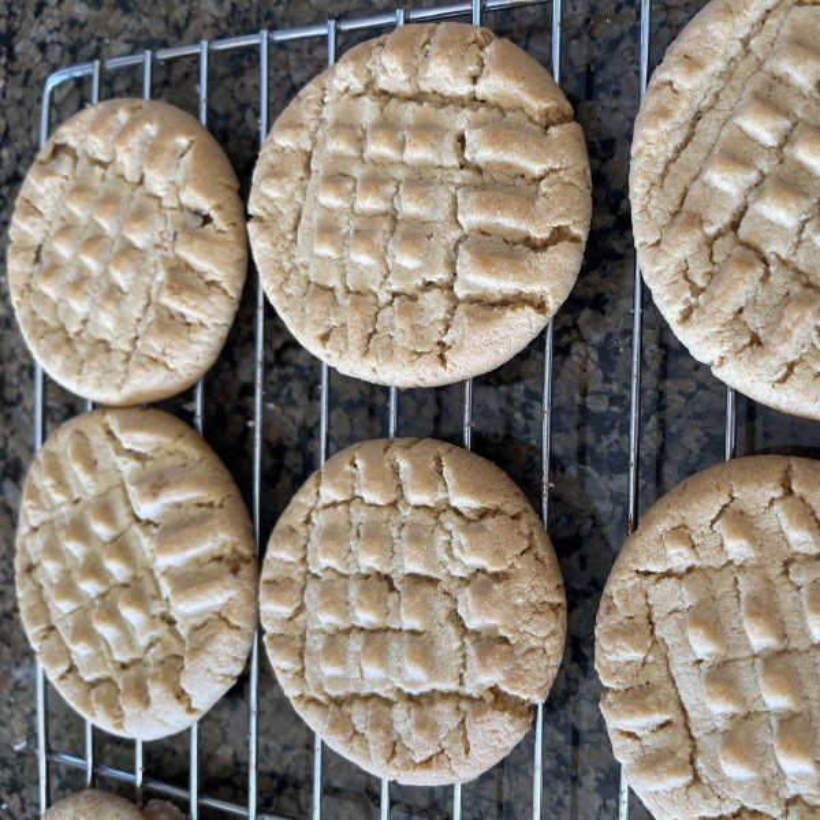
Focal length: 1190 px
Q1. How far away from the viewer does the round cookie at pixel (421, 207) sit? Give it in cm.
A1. Approx. 22.6 cm

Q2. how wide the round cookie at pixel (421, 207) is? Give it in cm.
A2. Approx. 7.0 cm

